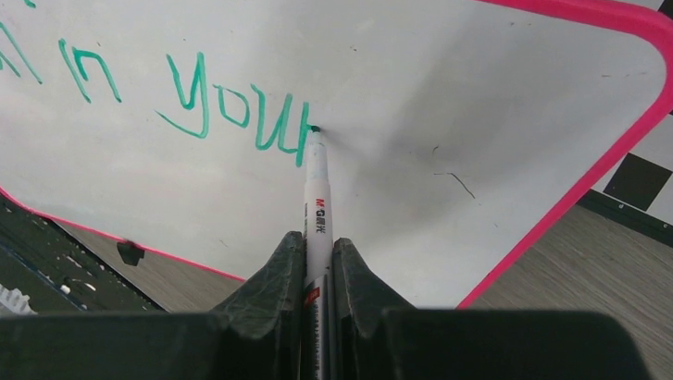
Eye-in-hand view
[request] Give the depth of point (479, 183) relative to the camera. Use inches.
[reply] 7.1 inches
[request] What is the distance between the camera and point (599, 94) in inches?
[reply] 5.4 inches
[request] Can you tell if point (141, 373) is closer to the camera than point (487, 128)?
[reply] yes
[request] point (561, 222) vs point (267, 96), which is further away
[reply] point (561, 222)
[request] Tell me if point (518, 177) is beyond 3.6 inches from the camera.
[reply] yes
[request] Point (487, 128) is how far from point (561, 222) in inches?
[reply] 9.3 inches
